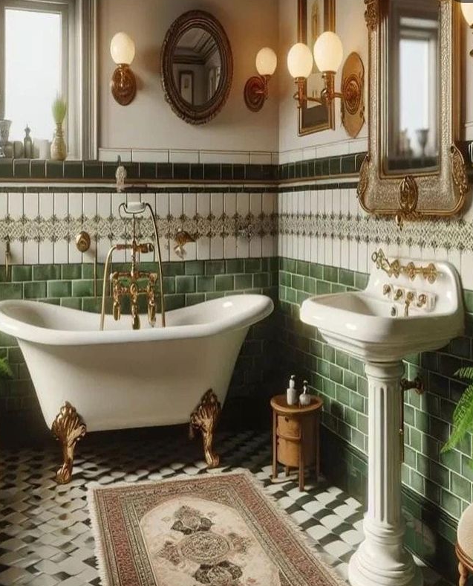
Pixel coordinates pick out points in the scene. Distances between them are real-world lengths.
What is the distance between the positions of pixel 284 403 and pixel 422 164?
140 cm

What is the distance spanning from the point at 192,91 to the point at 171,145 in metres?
0.35

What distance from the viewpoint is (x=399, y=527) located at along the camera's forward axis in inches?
103

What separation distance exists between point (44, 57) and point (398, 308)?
103 inches

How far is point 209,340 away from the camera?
3.51m

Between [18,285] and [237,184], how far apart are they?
1429mm

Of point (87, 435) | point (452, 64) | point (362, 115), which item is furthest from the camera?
point (87, 435)

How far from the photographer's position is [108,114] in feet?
13.5

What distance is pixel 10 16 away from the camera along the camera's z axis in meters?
4.08

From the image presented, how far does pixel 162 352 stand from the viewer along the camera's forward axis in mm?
3458

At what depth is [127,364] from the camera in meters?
3.43

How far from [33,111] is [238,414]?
86.4 inches

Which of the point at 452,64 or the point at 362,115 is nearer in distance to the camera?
the point at 452,64

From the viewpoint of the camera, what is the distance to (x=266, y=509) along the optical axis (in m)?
3.20

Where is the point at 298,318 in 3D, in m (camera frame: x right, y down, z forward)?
(0.36, 0.15, 4.11)

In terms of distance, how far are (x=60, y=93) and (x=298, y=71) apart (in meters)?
1.47

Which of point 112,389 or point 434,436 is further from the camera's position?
point 112,389

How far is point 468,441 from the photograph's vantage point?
253cm

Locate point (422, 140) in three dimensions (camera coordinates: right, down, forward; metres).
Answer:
(0.74, -0.60, 2.79)

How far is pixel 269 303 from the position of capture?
3.71 meters

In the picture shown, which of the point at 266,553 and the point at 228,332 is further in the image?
the point at 228,332

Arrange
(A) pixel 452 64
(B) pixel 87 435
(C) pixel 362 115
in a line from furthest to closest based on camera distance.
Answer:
(B) pixel 87 435, (C) pixel 362 115, (A) pixel 452 64

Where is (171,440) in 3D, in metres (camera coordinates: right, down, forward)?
(-0.38, 0.87, 4.19)
